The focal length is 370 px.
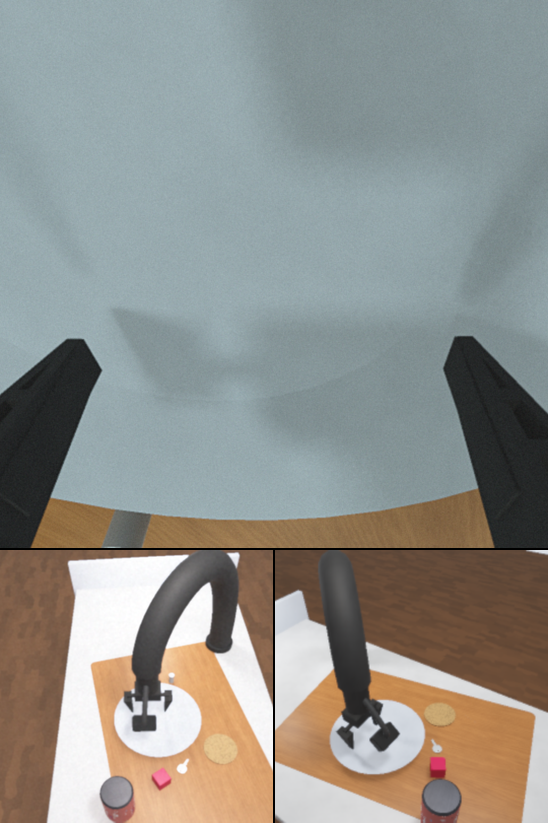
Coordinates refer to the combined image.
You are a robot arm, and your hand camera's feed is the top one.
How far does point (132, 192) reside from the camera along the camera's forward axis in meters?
0.081

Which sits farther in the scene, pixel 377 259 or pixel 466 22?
pixel 377 259

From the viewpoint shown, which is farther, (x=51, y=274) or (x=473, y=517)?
(x=473, y=517)

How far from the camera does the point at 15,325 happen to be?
113mm

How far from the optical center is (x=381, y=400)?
116 millimetres

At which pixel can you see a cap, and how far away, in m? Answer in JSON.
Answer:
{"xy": [127, 530], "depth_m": 0.164}

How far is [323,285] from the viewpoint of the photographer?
9.3 centimetres

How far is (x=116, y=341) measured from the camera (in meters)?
0.114

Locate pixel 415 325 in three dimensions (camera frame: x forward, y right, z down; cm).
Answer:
(9.9, 3.9, 1.4)

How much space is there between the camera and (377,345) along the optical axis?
0.348 feet

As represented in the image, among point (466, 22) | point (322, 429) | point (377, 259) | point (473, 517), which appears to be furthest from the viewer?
point (473, 517)

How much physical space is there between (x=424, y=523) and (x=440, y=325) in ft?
0.564

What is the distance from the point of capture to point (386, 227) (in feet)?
0.265

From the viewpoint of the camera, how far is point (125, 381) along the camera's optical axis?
0.419 ft

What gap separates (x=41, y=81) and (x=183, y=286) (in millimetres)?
50

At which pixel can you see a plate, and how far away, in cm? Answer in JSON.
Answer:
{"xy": [295, 234], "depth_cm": 8.4}

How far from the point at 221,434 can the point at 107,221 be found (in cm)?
8.8

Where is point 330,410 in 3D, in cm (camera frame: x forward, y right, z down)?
(12.4, 1.9, 4.6)
